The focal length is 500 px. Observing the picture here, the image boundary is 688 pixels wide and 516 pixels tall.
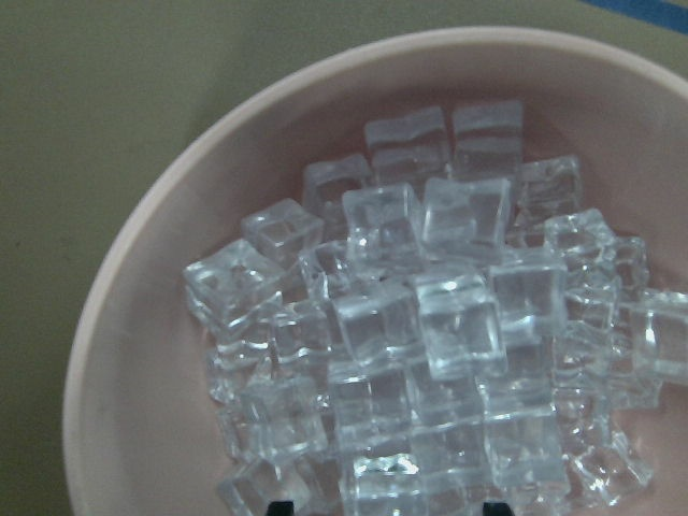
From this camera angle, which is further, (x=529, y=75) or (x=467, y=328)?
(x=467, y=328)

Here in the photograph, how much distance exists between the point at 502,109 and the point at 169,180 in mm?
97

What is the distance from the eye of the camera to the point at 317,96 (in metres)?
0.12

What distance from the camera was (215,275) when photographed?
157mm

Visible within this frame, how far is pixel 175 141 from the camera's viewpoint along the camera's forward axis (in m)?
0.20

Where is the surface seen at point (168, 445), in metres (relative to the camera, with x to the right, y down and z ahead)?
(-0.056, 0.060, 0.158)

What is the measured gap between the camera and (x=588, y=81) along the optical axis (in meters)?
0.12

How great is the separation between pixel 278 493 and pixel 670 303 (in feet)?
0.49

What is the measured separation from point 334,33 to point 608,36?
11.5 cm

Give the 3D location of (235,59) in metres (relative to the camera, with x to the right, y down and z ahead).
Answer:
(-0.044, -0.079, 0.199)

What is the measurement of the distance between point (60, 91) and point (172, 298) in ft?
0.36

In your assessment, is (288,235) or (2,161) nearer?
(288,235)

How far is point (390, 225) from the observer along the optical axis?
0.15m

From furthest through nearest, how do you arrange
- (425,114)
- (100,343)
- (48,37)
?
(48,37) > (425,114) > (100,343)

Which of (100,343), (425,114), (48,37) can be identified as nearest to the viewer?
(100,343)

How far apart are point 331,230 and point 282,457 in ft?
0.26

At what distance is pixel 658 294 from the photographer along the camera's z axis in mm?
166

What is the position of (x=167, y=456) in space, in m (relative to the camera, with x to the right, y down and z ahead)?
(-0.056, 0.063, 0.157)

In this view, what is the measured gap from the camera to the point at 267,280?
16.3 centimetres

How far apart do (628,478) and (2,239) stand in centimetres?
25.9

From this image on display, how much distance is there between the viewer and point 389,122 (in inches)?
5.95

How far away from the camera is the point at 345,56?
0.11 m

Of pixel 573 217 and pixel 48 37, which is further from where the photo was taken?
pixel 48 37
